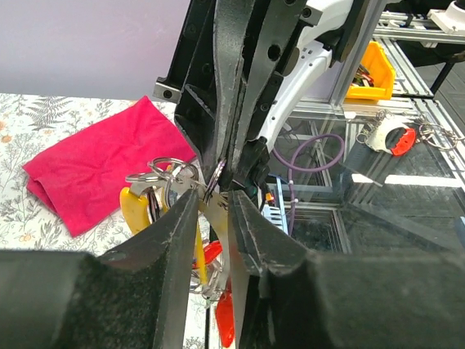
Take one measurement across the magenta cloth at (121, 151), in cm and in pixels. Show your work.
True size ≈ 29.3 cm
Edges: (45, 204), (168, 119)
Size in the image = √((168 - 45)² + (204 - 119)²) = 150 px
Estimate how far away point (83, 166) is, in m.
0.588
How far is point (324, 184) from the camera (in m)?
0.629
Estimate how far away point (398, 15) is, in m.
1.175
